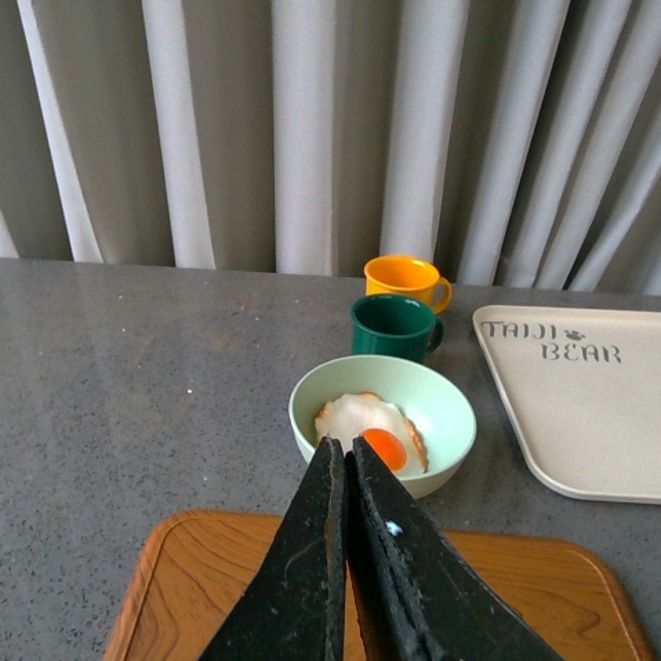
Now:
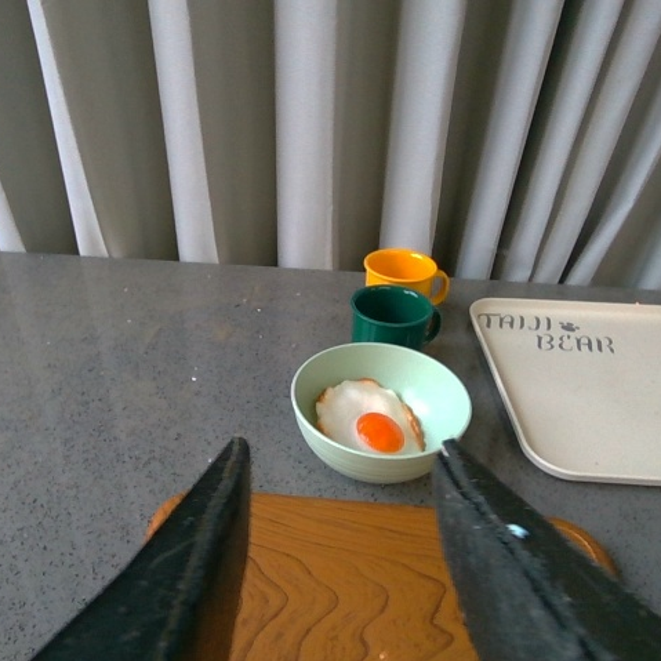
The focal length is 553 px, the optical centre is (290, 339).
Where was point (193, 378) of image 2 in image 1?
[189, 391]
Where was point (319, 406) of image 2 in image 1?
[318, 422]
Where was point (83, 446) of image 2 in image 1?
[75, 463]
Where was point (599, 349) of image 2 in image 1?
[606, 359]
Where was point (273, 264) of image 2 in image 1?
[272, 269]
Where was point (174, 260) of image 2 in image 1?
[170, 265]
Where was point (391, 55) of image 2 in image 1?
[391, 58]
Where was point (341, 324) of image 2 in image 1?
[341, 333]
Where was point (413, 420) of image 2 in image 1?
[415, 435]
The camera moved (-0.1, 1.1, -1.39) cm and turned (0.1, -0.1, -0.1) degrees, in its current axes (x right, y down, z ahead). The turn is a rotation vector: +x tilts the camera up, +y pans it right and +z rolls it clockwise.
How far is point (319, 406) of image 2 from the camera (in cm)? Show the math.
Match in image 1: (318, 422)
Lens distortion: small
Without the rotation = (318, 422) rotated by (-0.1, 0.1, 0.1) degrees = (319, 423)
Shift in y = 423 - 406 = 17 px
Pixels from centre = 423 - 339 = 84 px
Depth = (focal length × move down - pixels from centre × move ahead) / shift = (553 × 1.1 - 84 × (-1.39)) / 17 = (608.3 - (-116.76)) / 17 = 725.06 / 17 = 42.7 cm
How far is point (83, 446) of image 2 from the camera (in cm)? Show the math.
Match in image 1: (75, 463)
Lens distortion: small
Without the rotation = (75, 463) rotated by (-0.1, 0.1, 0.1) degrees = (76, 464)
Shift in y = 464 - 446 = 18 px
Pixels from centre = 464 - 339 = 125 px
Depth = (focal length × move down - pixels from centre × move ahead) / shift = (553 × 1.1 - 125 × (-1.39)) / 18 = (608.3 - (-173.75)) / 18 = 782.05 / 18 = 43.4 cm
